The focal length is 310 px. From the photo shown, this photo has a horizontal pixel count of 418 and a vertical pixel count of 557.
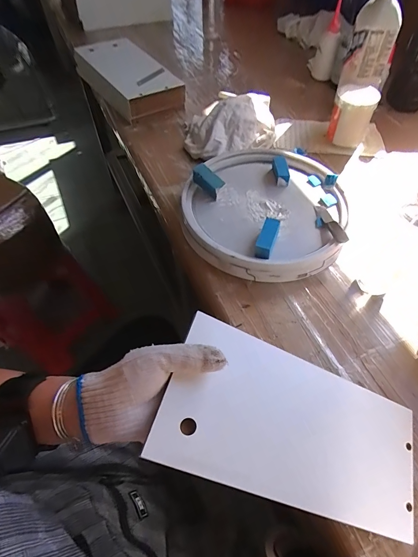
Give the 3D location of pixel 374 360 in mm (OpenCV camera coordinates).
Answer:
(236, 120, 403)

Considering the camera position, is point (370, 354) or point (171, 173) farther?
point (171, 173)

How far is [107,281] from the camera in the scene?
4.169ft

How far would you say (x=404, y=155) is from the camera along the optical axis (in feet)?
2.358

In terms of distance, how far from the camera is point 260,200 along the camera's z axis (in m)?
0.588

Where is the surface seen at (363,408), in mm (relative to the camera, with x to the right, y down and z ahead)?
(183, 156, 327)

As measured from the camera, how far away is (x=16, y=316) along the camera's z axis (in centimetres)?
122.7

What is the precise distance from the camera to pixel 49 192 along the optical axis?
1.964m

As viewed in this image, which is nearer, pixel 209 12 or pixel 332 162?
pixel 332 162

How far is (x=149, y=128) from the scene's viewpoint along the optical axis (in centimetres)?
78.5

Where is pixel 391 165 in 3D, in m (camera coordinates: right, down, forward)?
(0.399, -0.231, 0.688)

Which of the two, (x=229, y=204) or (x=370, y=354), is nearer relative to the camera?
(x=370, y=354)

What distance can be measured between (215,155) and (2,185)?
1.926 feet

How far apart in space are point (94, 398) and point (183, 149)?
60.1 centimetres

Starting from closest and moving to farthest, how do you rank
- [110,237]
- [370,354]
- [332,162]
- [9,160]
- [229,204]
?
1. [370,354]
2. [229,204]
3. [332,162]
4. [110,237]
5. [9,160]

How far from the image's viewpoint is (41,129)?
95.39 inches

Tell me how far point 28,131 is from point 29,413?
2.663m

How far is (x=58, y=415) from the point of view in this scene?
0.261m

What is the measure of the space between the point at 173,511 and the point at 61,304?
104.7 centimetres

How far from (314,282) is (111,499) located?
1.399 ft

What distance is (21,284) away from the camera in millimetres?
1115

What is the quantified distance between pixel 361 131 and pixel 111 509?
0.839m

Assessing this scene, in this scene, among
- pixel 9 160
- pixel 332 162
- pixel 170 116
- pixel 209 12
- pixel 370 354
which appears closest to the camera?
pixel 370 354
